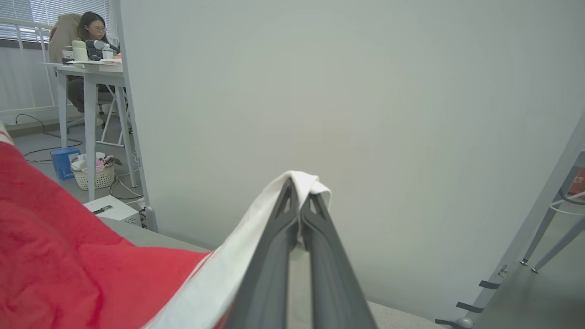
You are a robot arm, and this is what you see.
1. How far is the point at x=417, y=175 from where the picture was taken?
Estimated at 52.8 centimetres.
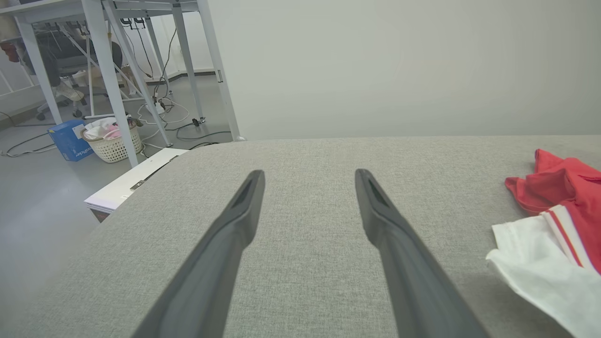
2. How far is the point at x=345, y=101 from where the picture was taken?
Estimated at 63.8 centimetres.
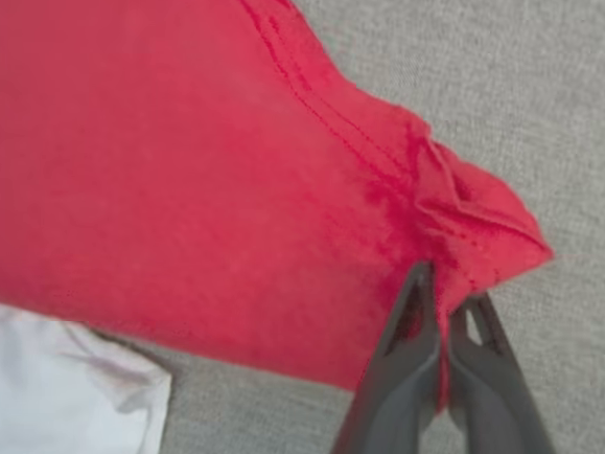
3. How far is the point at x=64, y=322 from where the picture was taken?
Estimated at 17.7 centimetres.
